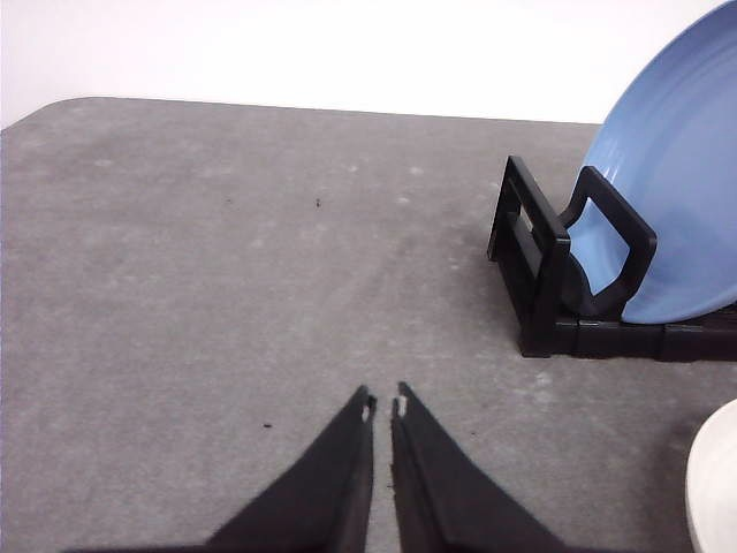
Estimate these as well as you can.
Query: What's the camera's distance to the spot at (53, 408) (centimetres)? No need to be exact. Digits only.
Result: 26
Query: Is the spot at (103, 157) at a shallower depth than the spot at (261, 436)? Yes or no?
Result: no
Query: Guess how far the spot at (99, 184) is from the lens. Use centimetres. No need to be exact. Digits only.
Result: 47
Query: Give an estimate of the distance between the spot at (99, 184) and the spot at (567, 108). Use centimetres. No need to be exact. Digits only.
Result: 57
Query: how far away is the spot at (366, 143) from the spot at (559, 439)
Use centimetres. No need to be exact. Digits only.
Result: 43
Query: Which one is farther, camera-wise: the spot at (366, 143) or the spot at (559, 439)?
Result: spot at (366, 143)
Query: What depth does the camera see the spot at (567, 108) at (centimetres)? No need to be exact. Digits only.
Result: 71
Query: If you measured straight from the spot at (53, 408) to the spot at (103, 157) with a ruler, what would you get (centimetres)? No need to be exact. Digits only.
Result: 35
